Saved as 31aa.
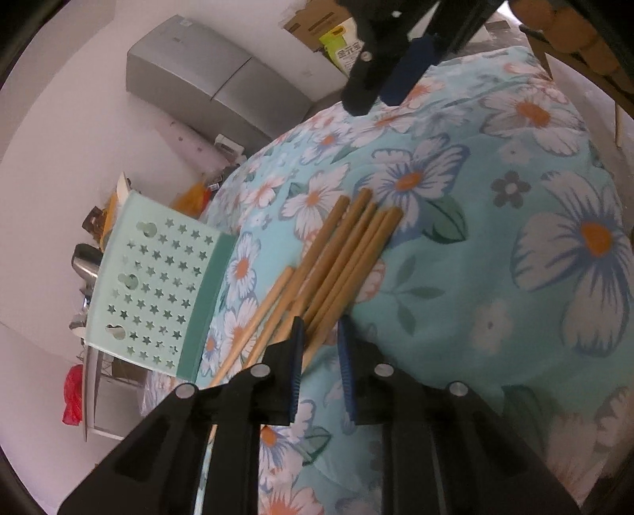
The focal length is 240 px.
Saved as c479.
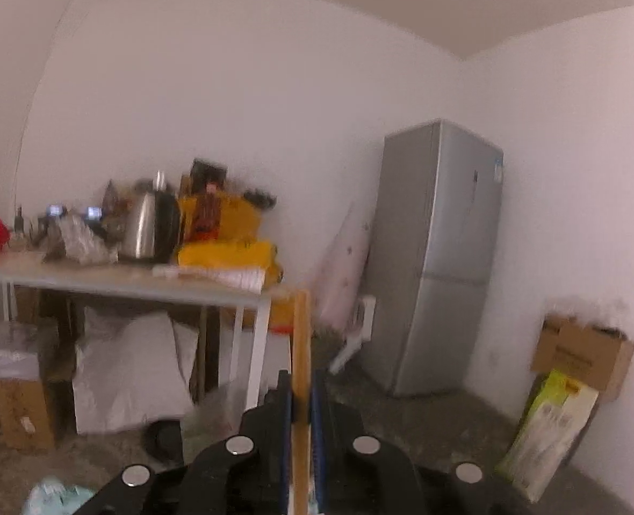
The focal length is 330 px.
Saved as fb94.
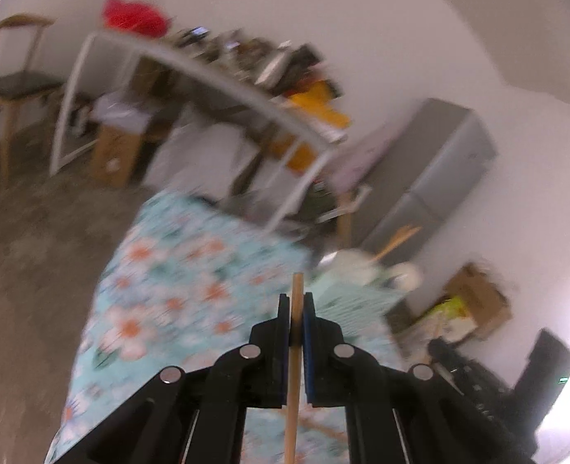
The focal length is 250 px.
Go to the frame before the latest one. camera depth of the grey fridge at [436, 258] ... 172.4 cm
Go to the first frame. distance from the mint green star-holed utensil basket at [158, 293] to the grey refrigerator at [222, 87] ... 180.2 cm
